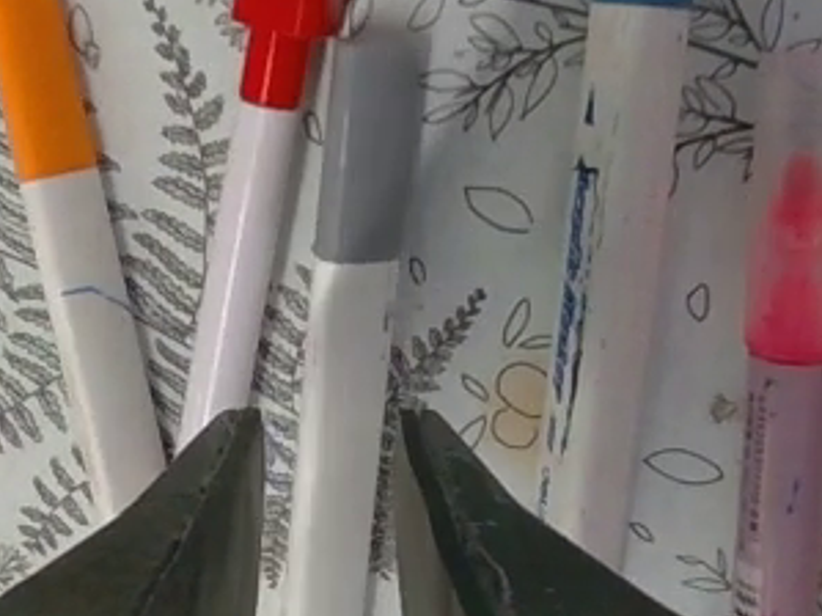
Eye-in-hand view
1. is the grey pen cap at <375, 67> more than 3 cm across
No
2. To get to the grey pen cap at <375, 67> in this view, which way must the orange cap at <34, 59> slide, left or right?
right
